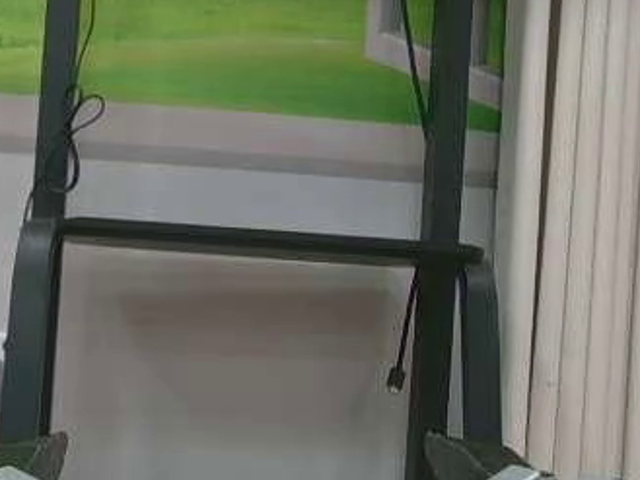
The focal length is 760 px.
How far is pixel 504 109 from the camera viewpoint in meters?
1.150

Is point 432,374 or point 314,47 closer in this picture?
point 432,374

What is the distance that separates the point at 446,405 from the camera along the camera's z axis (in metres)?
1.056

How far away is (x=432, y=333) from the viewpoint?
1053 millimetres

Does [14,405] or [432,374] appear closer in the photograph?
[14,405]

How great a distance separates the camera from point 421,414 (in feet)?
3.452

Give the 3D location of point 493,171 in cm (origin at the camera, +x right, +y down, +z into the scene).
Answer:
(25.6, -10.0, 119.9)

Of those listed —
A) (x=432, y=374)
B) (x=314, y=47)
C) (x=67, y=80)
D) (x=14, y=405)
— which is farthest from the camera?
(x=314, y=47)

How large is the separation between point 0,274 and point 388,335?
22.61 inches

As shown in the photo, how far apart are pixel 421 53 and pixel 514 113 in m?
0.170

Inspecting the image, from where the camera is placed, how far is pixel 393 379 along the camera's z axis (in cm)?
101.6

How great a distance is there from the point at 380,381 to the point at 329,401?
8.2cm

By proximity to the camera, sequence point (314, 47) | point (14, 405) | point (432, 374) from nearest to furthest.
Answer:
1. point (14, 405)
2. point (432, 374)
3. point (314, 47)

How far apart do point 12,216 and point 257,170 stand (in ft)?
1.184

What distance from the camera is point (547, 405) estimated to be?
1.048m

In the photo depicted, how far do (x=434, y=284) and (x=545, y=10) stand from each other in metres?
0.400

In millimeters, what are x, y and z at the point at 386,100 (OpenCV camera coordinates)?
(95, -207, 1171)

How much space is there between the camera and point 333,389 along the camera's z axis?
1139 millimetres

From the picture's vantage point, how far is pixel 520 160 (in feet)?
3.539

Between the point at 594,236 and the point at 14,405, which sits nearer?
the point at 14,405

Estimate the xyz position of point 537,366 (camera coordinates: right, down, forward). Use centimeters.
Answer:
(28.5, 17.0, 105.3)

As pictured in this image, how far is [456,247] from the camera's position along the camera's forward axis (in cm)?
87.4

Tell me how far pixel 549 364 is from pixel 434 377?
149mm
